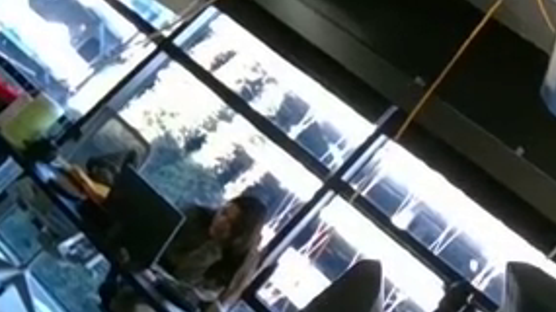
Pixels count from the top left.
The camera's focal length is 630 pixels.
estimated depth of pixel (53, 30): 423 centimetres
foreground pick, pixel (545, 133) vs pixel (235, 16): pixel (545, 133)
pixel (395, 32) depth estimate: 371 centimetres
distance from camera to pixel (451, 194): 342 centimetres
camera-to-pixel (359, 201) distance: 349 centimetres
pixel (502, 172) distance from viewpoint: 331 centimetres
